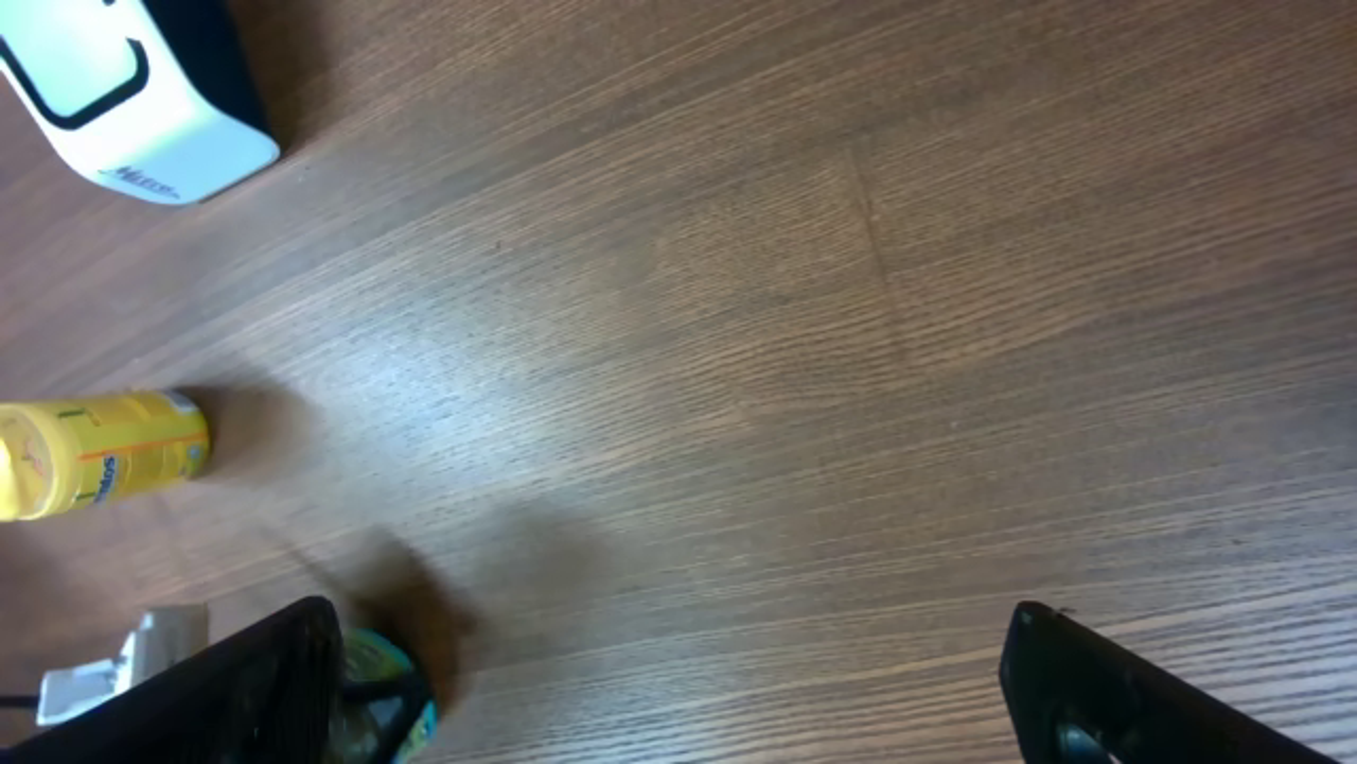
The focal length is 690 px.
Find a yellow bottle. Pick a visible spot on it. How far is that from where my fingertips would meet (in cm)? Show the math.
Where the fingertips would meet: pixel (670, 633), depth ≈ 9.5 cm
Yellow bottle: pixel (100, 448), depth ≈ 34.3 cm
Forward = object depth - fingertip depth = 34.3 - 9.5 = 24.8 cm
Right of the fingertips ≈ -28.8 cm
Down from the fingertips ≈ 0.0 cm
Total distance = √(forward² + right² + down²) = √(24.8² + (-28.8)² + 0.0²) = 38.0 cm
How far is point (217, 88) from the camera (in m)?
0.33
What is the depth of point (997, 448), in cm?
28.7
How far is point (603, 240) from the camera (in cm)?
32.6
